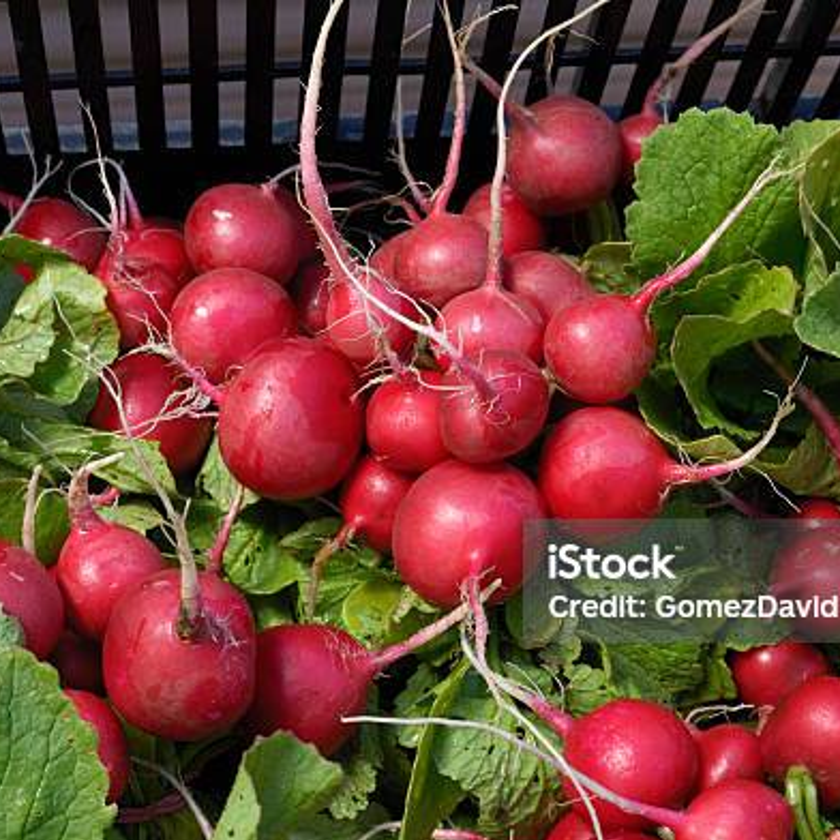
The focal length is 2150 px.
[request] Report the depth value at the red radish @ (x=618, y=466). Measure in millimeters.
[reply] Maybe 546 mm.
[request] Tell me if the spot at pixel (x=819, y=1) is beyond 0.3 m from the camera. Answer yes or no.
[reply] Yes
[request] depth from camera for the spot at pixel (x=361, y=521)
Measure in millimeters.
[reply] I'd say 569 mm.
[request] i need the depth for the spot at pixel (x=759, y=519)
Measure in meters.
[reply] Around 0.579 m.
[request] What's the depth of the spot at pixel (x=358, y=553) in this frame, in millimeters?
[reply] It's roughly 580 mm from the lens.
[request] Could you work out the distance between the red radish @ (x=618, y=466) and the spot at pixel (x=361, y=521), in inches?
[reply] Looks like 2.8 in.
